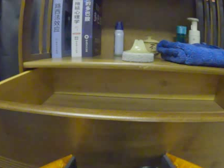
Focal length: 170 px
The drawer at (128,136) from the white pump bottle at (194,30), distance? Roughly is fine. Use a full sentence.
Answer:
The vector from the drawer at (128,136) to the white pump bottle at (194,30) has a length of 23 inches.
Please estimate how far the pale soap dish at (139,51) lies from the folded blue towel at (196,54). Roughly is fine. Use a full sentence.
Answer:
The actual distance between the pale soap dish at (139,51) and the folded blue towel at (196,54) is close to 5 inches.
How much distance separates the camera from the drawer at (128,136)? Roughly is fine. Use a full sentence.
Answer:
From the viewpoint of this photo, the drawer at (128,136) is 5 inches away.
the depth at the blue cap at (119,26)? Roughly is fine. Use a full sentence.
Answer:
The estimated depth of the blue cap at (119,26) from the camera is 22 inches.
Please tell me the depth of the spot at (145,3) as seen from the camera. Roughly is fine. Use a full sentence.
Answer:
Judging by eye, the spot at (145,3) is 24 inches from the camera.
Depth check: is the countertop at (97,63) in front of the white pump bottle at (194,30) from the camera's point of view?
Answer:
Yes
